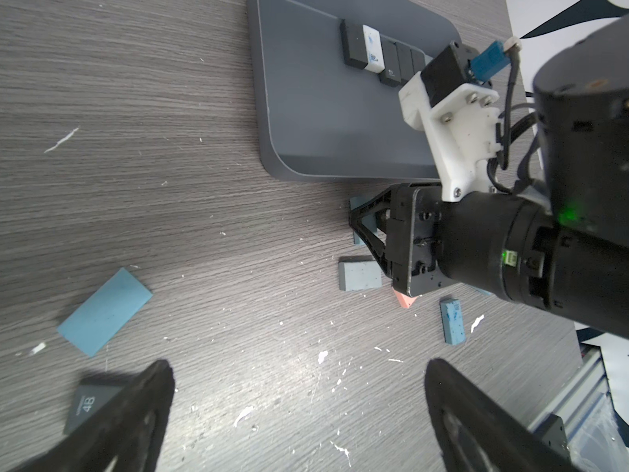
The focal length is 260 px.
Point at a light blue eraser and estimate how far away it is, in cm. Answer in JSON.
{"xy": [110, 307], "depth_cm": 16.0}
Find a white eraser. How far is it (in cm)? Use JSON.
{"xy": [372, 38], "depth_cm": 29.4}
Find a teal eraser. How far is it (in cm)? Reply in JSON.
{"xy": [448, 305], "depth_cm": 30.6}
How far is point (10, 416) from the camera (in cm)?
14.1
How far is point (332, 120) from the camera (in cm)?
26.8
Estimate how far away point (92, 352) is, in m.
0.15
